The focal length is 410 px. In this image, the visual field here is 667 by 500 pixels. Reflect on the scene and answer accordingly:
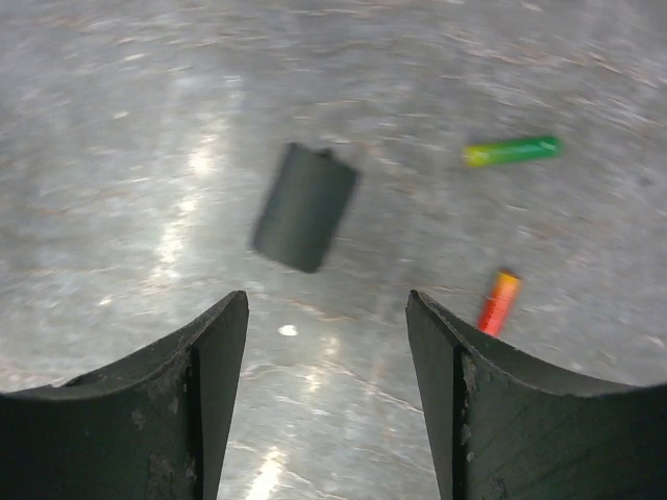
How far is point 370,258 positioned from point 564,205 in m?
0.100

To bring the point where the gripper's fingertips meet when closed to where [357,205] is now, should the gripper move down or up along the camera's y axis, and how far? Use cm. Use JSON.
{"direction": "up", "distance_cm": 4.1}

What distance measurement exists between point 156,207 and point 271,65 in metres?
0.090

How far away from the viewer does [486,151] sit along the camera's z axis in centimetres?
18.8

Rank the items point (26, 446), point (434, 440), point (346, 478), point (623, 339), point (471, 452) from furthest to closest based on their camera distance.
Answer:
point (346, 478), point (623, 339), point (434, 440), point (471, 452), point (26, 446)

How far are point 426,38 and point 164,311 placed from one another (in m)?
0.189

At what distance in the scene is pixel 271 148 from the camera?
0.198m

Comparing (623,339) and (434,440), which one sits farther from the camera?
(623,339)

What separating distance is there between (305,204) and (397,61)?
3.13 inches

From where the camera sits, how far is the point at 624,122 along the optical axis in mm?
193

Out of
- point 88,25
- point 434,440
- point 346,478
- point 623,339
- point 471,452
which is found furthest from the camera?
point 346,478

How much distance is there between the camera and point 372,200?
7.97 inches

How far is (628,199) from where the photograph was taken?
0.200 metres

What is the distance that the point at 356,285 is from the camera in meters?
0.212

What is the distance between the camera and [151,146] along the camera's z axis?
19.9cm

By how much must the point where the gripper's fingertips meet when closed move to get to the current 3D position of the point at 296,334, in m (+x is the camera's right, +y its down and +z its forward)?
(-0.017, 0.027, 0.068)

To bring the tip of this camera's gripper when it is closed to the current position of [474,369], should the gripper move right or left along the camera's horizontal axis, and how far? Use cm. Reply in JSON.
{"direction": "right", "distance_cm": 3.2}

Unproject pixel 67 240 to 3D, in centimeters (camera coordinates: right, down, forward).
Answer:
(-13.7, -0.5, 20.9)

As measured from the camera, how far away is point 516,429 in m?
0.065

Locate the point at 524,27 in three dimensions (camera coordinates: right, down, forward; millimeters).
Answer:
(89, -103, 185)

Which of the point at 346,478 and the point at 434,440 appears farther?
the point at 346,478

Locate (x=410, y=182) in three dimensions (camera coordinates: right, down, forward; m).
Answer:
(0.039, -0.033, 0.200)

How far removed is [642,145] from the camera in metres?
0.195

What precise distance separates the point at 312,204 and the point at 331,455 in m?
0.144

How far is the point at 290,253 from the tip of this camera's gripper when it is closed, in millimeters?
61

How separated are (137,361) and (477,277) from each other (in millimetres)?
171
